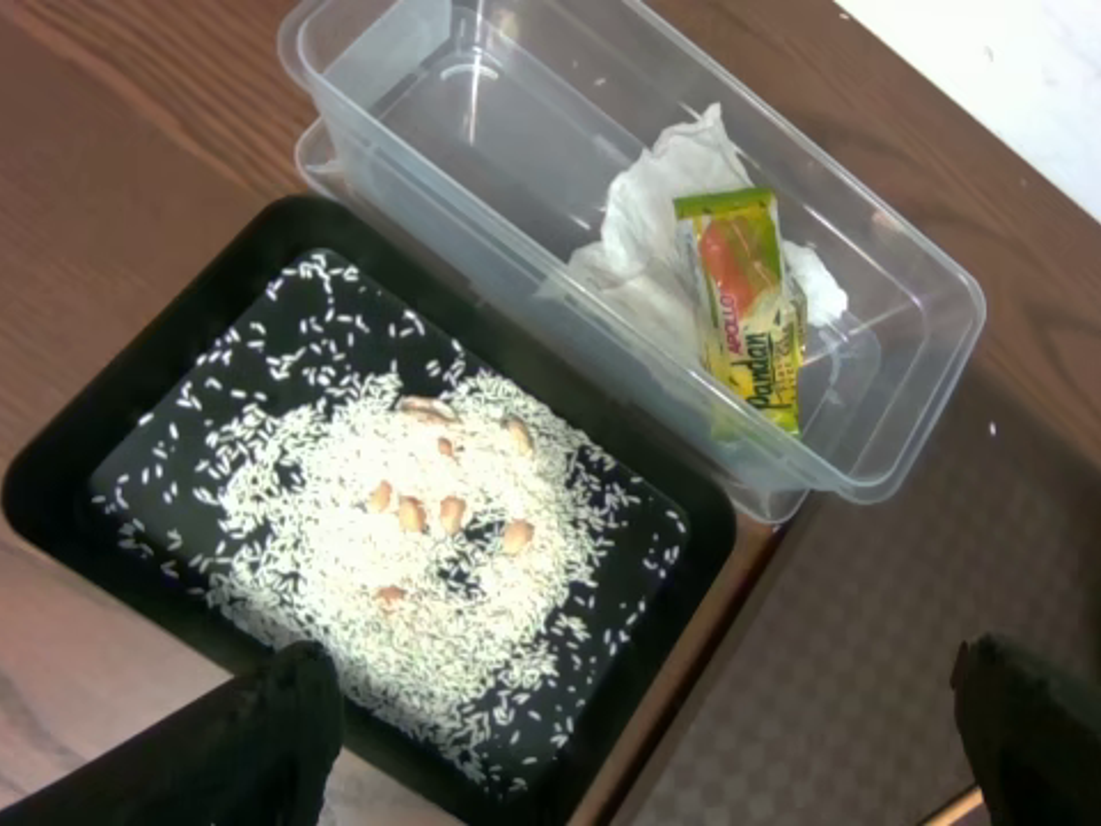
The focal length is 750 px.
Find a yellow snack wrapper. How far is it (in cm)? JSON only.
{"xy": [753, 301], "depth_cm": 39.5}
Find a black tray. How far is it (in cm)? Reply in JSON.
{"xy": [95, 443], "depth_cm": 32.9}
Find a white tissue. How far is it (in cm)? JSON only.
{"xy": [629, 267], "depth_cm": 40.4}
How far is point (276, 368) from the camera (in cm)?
36.1
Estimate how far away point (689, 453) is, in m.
0.410
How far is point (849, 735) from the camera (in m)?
0.407
